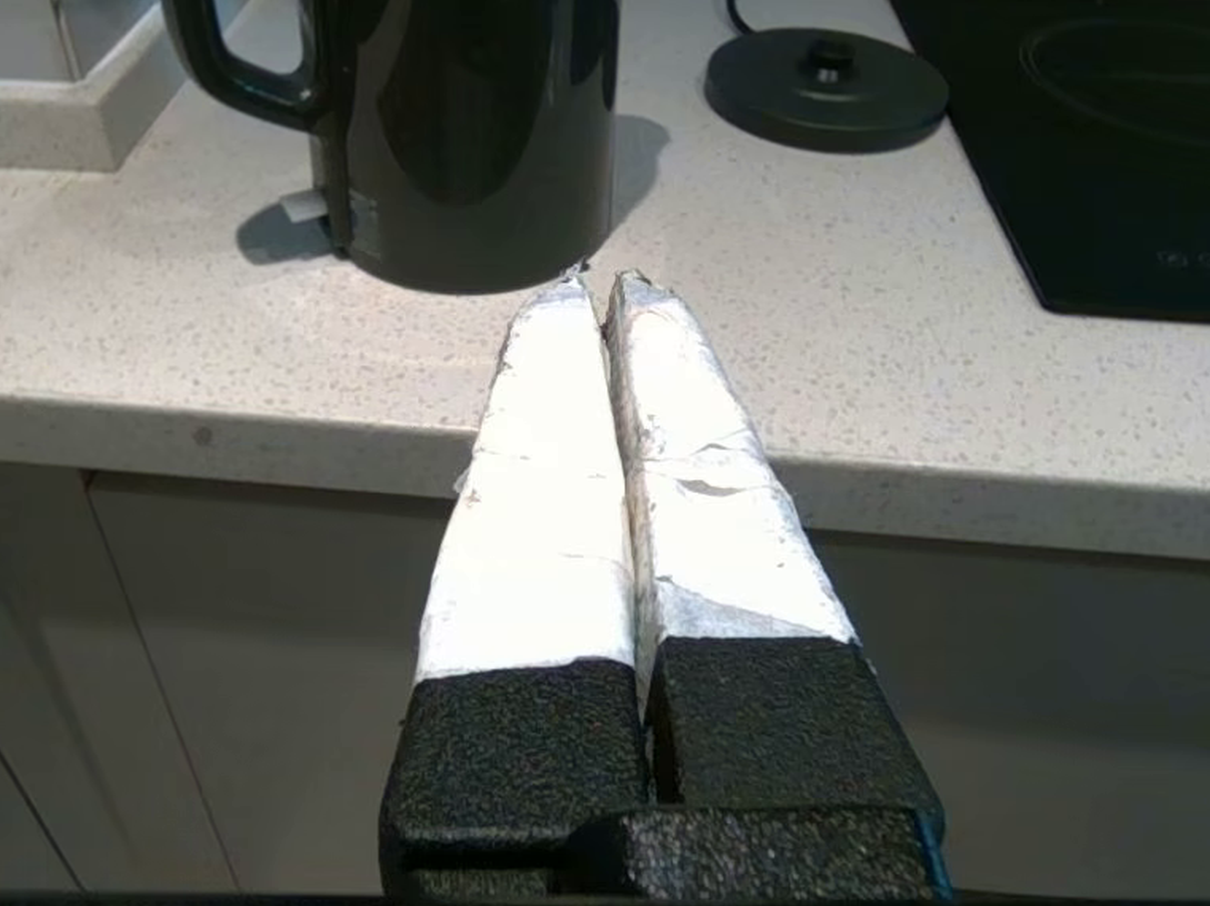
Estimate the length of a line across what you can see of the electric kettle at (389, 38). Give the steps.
True size: about 16.7 cm
Opposite edges: (170, 38), (619, 38)
Size in the image = 619 - 170 = 449 px
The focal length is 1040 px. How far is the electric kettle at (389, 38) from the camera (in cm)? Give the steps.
Depth = focal length * true size / size in the image = 1040 * 16.7 / 449 = 38.7 cm
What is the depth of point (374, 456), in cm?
40.7
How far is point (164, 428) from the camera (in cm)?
41.2
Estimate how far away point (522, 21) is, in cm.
37.0
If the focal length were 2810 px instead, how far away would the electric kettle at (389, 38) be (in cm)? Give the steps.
Depth = focal length * true size / size in the image = 2810 * 16.7 / 449 = 104.5 cm
